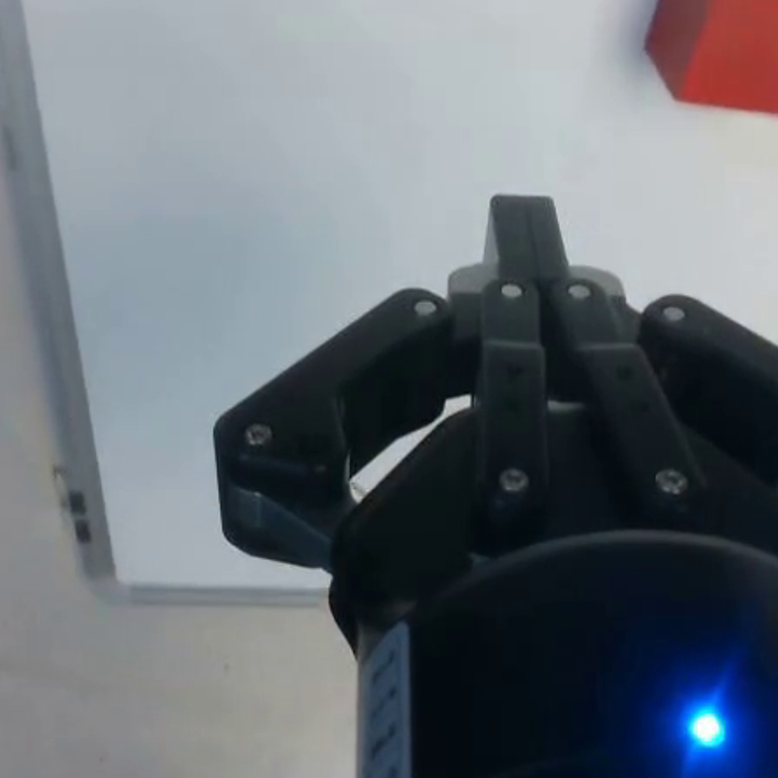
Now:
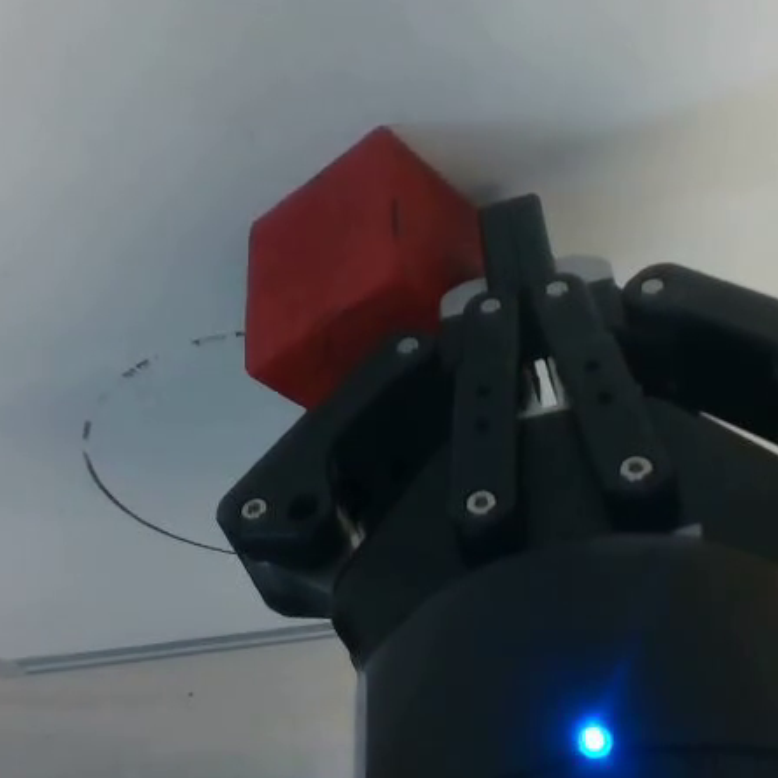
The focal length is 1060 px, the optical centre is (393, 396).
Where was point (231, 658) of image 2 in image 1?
[292, 621]
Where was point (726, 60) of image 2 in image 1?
out of view
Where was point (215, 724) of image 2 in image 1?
[227, 705]
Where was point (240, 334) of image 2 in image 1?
hidden
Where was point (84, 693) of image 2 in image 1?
[146, 642]
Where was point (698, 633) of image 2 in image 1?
on the gripper
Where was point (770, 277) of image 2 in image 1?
out of view
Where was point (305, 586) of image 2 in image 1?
on the gripper
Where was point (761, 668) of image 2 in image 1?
on the gripper
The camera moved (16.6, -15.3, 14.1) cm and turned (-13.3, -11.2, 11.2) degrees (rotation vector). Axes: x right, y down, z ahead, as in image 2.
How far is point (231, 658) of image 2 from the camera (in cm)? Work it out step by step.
Same point in image 1: (292, 621)
Lens distortion: small
With the camera's turn undone = (292, 621) rotated by (13.3, 11.2, -11.2) degrees = (520, 368)
Parallax in y = 368 - 658 = -290 px
Pixels from centre = 368 - 396 = -28 px
Depth = (focal length * move down - pixels from centre * move ahead) / parallax = (1060 * (-15.3) - (-28) * 14.1) / (-290) = (-16218 - (-394.8)) / (-290) = -15823.2 / (-290) = 54.6 cm
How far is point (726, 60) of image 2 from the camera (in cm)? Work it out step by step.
Same point in image 1: out of view, so can't triangulate
Depth by eye ~ 24.6 cm
